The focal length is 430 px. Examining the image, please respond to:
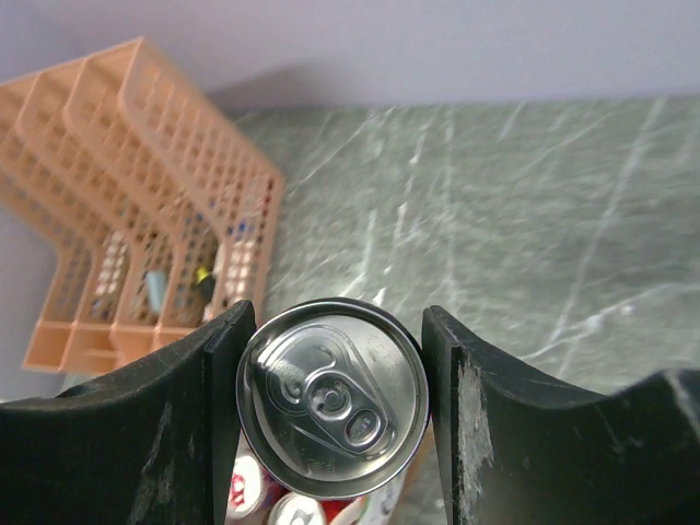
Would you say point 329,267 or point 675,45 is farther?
point 329,267

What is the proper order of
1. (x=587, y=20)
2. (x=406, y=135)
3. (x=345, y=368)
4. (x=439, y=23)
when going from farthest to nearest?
(x=406, y=135) > (x=439, y=23) > (x=587, y=20) > (x=345, y=368)

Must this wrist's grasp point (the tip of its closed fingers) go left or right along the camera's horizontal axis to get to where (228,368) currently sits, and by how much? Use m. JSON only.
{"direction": "left", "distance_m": 0.028}

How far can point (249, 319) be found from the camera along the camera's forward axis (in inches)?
5.17

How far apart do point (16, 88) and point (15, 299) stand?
31.6 centimetres

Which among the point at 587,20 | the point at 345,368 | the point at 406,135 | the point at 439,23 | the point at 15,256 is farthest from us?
the point at 15,256

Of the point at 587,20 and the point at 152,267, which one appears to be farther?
the point at 152,267

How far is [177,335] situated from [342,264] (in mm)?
224

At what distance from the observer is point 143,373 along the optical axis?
0.08 metres

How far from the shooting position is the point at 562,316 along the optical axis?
442 mm

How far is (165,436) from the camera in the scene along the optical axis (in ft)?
0.22

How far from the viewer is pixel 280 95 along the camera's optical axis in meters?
0.68

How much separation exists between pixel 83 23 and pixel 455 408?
799mm

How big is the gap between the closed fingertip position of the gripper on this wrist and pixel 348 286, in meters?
0.40

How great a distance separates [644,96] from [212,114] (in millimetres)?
505

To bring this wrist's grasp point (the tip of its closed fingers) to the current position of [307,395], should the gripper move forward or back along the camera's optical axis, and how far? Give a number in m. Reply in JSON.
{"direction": "back", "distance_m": 0.028}

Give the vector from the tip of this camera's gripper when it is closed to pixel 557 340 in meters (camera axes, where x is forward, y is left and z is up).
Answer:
(0.286, -0.206, -0.066)

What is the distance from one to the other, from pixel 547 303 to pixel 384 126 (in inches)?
13.07

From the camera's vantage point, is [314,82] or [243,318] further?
[314,82]

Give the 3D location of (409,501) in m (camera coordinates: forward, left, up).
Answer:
(0.436, -0.052, -0.247)

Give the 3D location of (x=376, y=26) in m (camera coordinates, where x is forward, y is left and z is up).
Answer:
(0.502, -0.022, 0.273)

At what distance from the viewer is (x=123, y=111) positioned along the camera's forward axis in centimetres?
40.2

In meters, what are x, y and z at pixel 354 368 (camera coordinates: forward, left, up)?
(0.123, 0.001, -0.031)

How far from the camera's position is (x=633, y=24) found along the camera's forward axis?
41.4cm

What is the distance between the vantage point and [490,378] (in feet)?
0.27

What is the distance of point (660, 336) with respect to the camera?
1.322 feet

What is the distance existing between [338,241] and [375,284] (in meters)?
0.09
